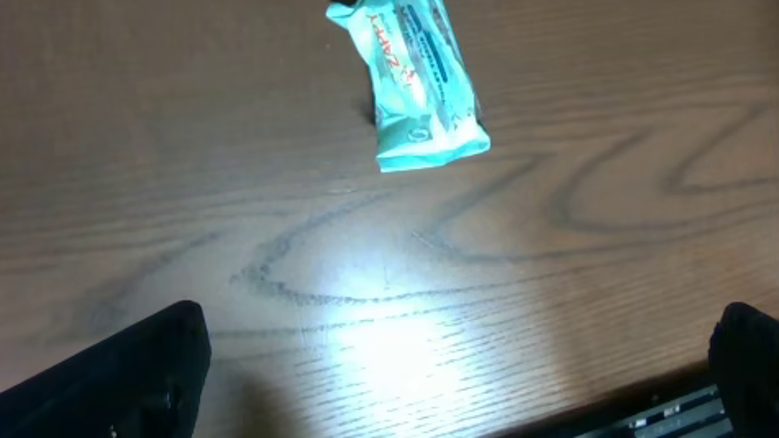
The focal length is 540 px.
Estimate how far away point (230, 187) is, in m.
0.33
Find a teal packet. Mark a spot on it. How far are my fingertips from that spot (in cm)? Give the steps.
Where the fingertips would meet: at (451, 332), depth: about 9.5 cm
Teal packet: at (396, 22), depth: about 30.0 cm
Forward = object depth - fingertip depth = 30.0 - 9.5 = 20.5 cm
Right of the fingertips: about -3.3 cm
Down from the fingertips: about -10.2 cm
Straight-line distance = sqrt(forward^2 + right^2 + down^2) = sqrt(20.5^2 + (-3.3)^2 + (-10.2)^2) = 23.1 cm
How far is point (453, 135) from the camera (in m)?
0.32
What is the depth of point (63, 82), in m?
0.30
